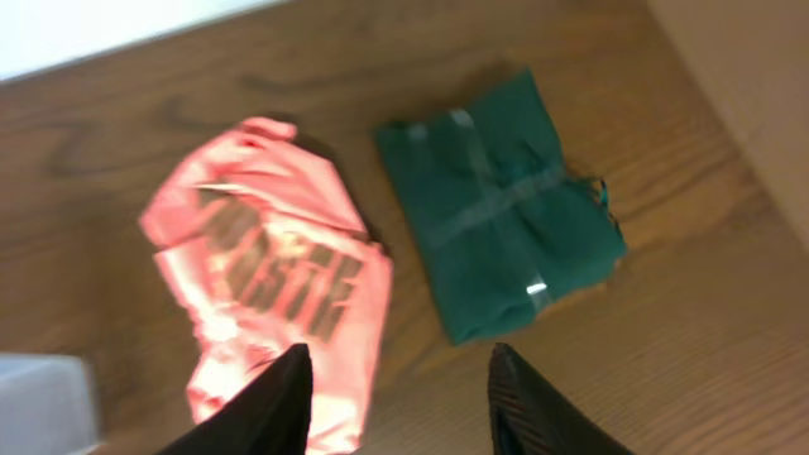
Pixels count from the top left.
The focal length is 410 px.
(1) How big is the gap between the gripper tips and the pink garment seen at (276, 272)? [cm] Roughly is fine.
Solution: 20
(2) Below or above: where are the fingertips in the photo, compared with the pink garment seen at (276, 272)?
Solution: below
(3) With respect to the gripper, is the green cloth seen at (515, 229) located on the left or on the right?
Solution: right
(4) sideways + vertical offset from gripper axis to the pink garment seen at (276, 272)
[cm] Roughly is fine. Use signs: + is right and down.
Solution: -9, 7
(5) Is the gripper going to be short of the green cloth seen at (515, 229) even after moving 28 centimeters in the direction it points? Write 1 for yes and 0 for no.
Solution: 0
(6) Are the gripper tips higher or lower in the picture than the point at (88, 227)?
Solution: lower
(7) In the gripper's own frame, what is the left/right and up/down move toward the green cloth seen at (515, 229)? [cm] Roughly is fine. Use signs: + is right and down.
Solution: 8, 5
